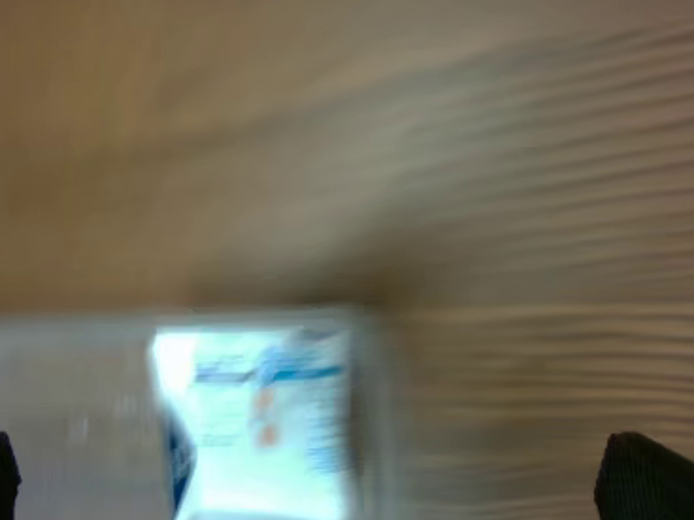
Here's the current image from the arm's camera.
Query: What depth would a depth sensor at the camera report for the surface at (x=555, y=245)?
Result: 28.5 cm
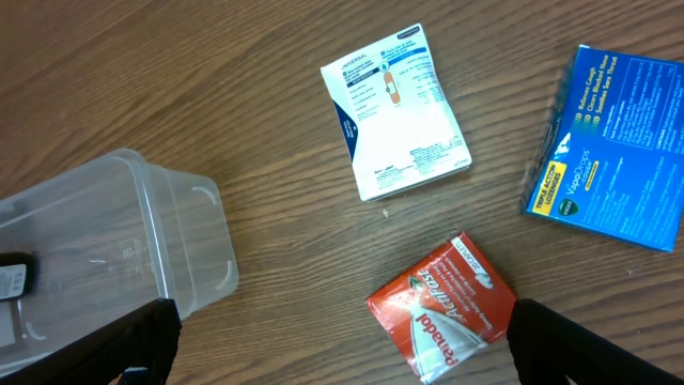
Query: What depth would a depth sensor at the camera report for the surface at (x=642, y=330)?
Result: 22.7 cm
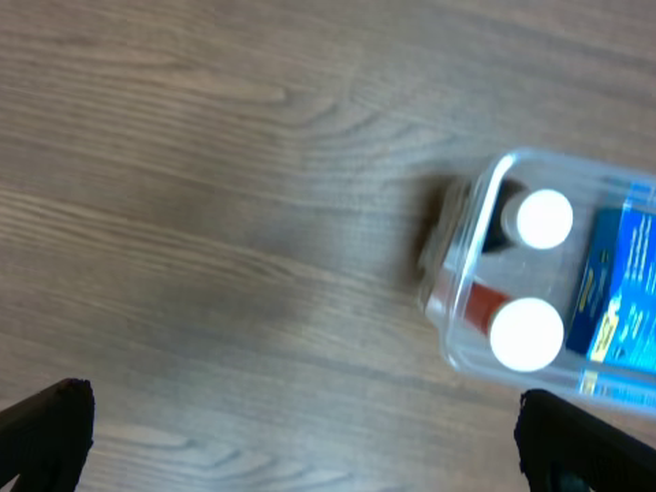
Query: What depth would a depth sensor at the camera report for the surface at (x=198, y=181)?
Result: 33.2 cm
